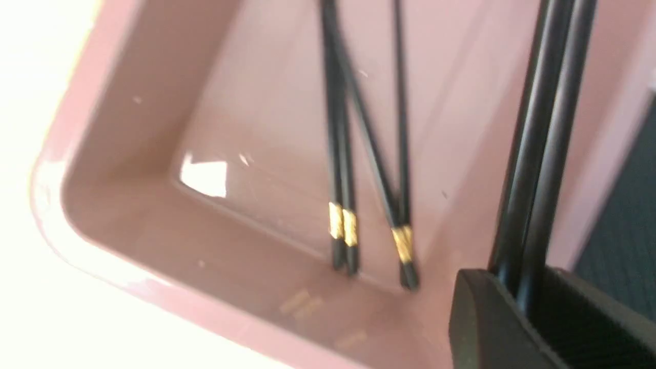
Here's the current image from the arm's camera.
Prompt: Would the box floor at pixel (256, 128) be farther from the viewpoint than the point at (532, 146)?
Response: Yes

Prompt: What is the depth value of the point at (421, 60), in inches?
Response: I'd say 11.9 in.

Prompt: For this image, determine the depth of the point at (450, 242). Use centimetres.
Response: Maybe 29.3 cm.

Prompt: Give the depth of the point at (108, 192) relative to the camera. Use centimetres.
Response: I'd estimate 22.7 cm.

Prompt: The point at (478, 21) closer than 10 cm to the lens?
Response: No

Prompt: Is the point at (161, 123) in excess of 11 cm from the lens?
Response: Yes

